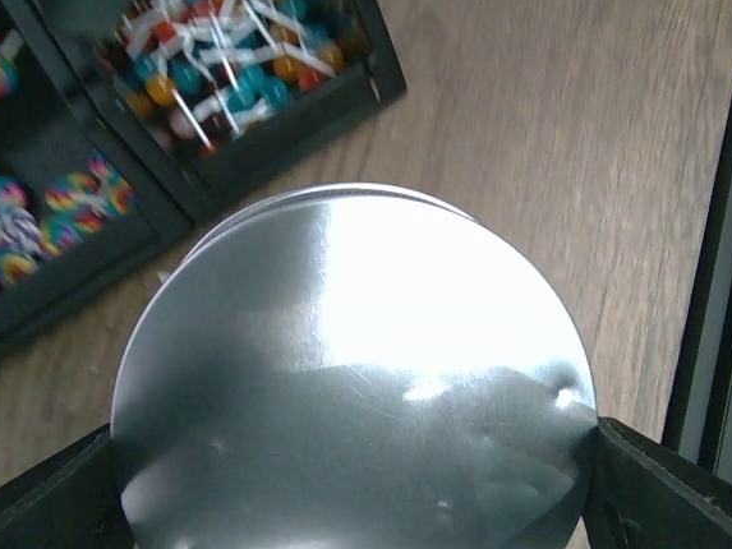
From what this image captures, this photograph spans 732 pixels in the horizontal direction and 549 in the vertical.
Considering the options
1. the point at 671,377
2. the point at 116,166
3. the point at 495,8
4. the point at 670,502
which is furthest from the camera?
the point at 495,8

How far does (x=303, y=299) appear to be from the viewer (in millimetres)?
79

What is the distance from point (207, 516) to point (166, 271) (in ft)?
0.666

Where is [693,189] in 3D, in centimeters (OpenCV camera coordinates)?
(16.9, -4.4, 25.9)

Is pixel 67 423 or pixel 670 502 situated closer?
pixel 670 502

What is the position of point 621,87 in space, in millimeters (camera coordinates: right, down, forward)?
(137, -100, 267)

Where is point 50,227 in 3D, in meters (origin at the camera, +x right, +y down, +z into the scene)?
(-0.162, -0.024, 0.251)

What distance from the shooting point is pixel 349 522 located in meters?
0.083

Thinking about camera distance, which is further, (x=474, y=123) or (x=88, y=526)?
(x=474, y=123)

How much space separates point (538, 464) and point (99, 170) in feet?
0.869

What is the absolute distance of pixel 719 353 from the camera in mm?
247

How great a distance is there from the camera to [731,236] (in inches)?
9.98

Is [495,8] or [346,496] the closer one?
[346,496]

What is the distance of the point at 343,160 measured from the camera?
26.8 cm

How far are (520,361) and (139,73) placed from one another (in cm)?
26.1

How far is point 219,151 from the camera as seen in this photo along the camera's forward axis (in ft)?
0.728

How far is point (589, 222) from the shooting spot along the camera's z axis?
259 millimetres

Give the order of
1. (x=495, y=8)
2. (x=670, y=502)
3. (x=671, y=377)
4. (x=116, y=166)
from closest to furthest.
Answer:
1. (x=670, y=502)
2. (x=116, y=166)
3. (x=671, y=377)
4. (x=495, y=8)

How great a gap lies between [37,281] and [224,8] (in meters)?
0.165

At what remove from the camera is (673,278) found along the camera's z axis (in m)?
0.254

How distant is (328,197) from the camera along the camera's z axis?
78mm

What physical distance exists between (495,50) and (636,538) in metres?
0.255

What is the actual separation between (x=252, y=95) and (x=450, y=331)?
0.721ft
